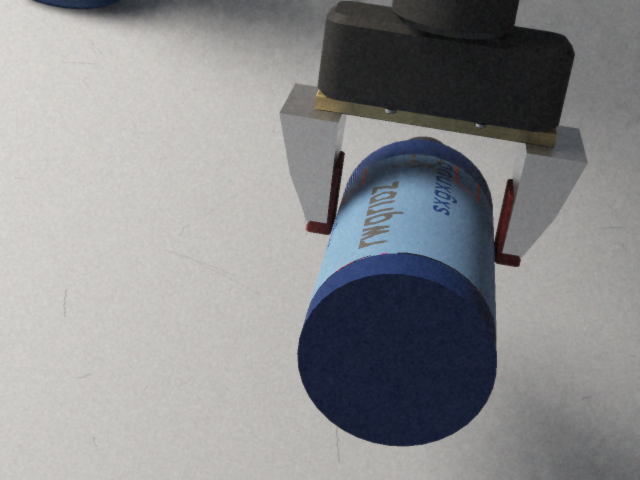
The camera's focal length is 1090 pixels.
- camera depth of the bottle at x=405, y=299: 348 millimeters
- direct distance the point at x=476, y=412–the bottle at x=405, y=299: 48 millimeters
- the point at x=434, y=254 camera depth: 361 millimeters
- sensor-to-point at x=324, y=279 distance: 369 millimeters
